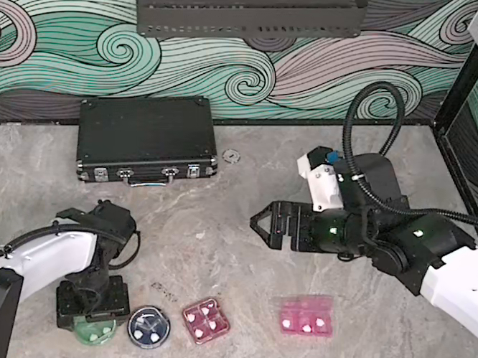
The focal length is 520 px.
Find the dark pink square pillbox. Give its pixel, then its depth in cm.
(205, 320), 91.0 cm
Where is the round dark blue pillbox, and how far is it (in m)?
(148, 326), 0.901 m
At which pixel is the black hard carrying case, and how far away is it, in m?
(156, 143), 1.131 m
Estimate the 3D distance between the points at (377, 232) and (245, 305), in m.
0.400
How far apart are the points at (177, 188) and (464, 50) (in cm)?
69.2
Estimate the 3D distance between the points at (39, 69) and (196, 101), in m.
0.361
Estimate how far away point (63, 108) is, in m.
1.236
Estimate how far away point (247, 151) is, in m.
1.188
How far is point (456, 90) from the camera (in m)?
1.194
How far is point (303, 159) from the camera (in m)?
0.748
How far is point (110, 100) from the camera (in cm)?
121.2
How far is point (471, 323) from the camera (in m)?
0.511
